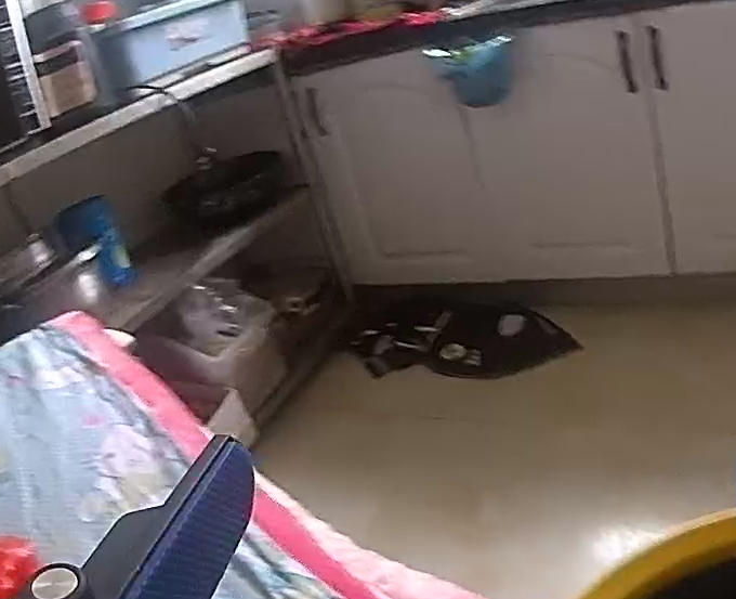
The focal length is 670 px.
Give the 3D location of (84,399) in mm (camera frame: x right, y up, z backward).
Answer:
(-276, -96, -596)

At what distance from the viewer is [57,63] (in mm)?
1094

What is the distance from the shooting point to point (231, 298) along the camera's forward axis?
144.1cm

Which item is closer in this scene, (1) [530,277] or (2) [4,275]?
(2) [4,275]

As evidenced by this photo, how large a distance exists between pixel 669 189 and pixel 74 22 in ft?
4.129

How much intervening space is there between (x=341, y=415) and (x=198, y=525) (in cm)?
140.9

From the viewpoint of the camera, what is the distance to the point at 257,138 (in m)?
1.726

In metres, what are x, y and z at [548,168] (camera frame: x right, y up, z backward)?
(0.389, 0.287, -1.393)

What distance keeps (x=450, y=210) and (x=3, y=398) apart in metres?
1.144

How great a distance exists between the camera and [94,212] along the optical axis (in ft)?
4.339

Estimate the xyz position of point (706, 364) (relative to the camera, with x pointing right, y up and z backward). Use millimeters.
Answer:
(676, -138, -1214)

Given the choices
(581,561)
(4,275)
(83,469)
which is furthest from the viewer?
(4,275)

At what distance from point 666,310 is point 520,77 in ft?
2.074

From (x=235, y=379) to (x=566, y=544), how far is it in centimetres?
75.0

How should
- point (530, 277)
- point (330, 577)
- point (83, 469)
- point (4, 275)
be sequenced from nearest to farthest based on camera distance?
point (330, 577) → point (83, 469) → point (4, 275) → point (530, 277)

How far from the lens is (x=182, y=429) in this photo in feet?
1.703

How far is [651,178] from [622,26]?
33.0cm

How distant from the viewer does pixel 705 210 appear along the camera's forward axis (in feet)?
4.139

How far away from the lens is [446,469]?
122.8cm

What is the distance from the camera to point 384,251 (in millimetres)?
1737

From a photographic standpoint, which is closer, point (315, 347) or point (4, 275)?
point (4, 275)

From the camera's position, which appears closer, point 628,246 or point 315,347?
point 628,246

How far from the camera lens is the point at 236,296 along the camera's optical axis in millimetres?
1444
